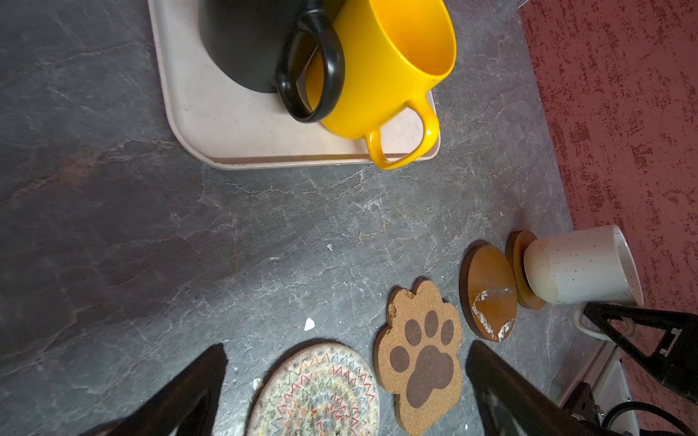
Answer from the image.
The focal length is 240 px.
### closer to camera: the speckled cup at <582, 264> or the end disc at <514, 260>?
the speckled cup

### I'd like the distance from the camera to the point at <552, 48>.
557 mm

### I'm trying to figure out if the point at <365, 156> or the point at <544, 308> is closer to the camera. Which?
the point at <365, 156>

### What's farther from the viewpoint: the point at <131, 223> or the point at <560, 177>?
the point at <560, 177>

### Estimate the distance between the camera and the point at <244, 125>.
188 mm

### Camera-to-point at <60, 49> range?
142 mm

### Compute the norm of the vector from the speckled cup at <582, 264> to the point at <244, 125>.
385 mm

